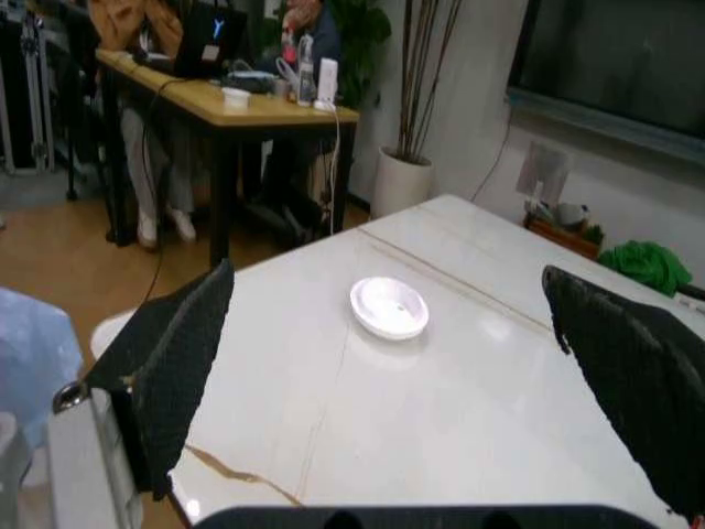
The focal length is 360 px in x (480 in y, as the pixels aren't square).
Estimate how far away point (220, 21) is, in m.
1.504
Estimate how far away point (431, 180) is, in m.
2.598
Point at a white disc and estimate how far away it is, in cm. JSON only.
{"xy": [389, 305], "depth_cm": 41.9}
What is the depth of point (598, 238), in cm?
181.1
